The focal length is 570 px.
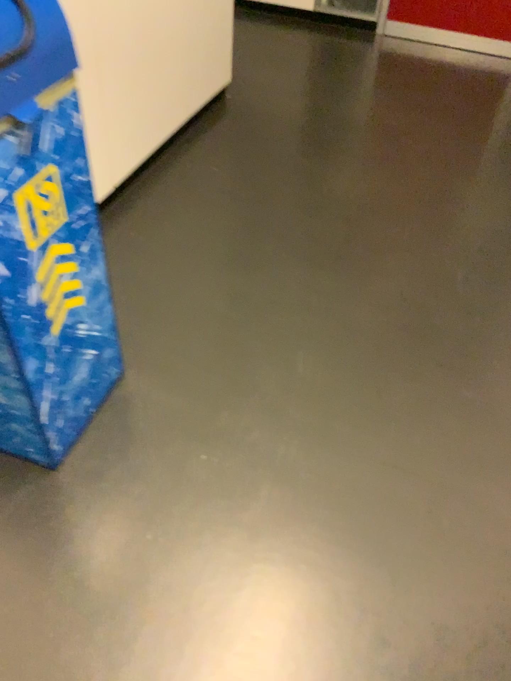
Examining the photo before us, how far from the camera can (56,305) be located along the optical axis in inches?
49.4

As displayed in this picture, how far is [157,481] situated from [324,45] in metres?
3.48

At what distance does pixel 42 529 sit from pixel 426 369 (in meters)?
1.20

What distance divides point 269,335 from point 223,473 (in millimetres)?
540

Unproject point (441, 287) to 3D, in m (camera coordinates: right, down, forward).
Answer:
(0.70, -0.17, 2.12)

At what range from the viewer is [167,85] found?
2.49 m

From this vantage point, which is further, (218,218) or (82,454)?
(218,218)

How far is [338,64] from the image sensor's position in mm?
3680

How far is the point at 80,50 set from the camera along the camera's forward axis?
6.01 ft

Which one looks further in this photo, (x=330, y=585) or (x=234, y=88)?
(x=234, y=88)

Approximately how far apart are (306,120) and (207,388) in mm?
1949

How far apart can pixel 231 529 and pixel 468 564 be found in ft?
1.89

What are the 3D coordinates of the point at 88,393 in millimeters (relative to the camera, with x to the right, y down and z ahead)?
(-448, 162, 1526)

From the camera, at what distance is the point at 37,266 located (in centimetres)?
114

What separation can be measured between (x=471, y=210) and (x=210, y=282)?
4.17 feet

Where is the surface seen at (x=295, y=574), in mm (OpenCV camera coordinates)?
(95, 562, 1322)

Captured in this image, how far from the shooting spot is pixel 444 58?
3928mm

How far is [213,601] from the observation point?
49.9 inches

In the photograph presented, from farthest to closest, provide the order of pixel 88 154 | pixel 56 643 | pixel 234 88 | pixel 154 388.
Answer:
pixel 234 88 > pixel 88 154 > pixel 154 388 > pixel 56 643

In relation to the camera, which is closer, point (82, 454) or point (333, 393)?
point (82, 454)

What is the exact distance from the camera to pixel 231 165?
8.78ft

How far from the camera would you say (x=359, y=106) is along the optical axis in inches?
127

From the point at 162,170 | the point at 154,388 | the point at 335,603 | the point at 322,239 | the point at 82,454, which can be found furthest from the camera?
the point at 162,170
